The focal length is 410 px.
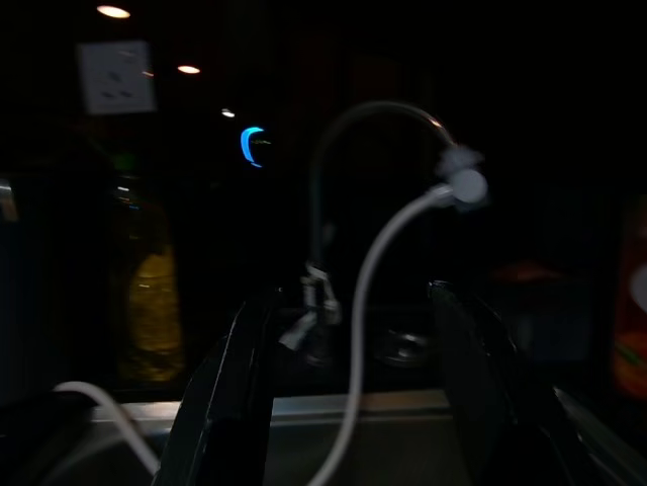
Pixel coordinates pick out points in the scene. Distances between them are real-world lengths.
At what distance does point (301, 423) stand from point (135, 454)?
168mm

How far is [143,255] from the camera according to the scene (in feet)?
1.511

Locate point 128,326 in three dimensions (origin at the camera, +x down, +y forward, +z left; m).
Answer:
(0.110, 0.473, 0.226)

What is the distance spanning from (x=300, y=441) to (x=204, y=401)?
1.361ft

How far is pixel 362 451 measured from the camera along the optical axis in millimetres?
429

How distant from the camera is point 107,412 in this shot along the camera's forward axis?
433mm

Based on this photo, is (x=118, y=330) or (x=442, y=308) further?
(x=118, y=330)

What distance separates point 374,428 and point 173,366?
23.8 cm

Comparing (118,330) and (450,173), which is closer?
(450,173)

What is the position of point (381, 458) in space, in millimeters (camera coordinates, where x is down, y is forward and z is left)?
(239, 428, -62)

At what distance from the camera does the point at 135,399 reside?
0.444m

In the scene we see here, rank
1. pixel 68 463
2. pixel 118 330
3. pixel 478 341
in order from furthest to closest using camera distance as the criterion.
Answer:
pixel 118 330, pixel 68 463, pixel 478 341

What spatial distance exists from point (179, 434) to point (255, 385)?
0.047ft

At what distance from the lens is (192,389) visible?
0.230 feet

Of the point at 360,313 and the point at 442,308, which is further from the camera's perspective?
the point at 360,313

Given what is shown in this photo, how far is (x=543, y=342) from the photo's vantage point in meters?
0.464

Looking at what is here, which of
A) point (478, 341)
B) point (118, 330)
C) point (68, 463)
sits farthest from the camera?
point (118, 330)

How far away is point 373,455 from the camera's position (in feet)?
1.406

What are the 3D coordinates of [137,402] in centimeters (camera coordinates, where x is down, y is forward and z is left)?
(18.6, 44.2, 20.2)

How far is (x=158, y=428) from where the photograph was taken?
1.382 feet

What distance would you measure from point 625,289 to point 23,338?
601 millimetres

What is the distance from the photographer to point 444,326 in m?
0.095

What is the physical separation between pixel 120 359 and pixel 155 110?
294 millimetres
